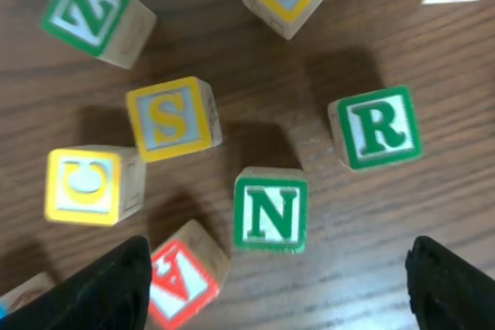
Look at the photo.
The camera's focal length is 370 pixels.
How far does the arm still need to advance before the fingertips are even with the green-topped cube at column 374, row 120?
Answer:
The green-topped cube at column 374, row 120: 6.1 centimetres.
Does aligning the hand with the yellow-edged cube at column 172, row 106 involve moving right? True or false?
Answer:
False.
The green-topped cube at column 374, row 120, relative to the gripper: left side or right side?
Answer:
Right, I think.
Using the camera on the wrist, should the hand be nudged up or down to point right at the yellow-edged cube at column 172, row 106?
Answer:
Move the hand up.
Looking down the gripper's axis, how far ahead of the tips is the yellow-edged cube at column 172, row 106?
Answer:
Roughly 6.5 centimetres.
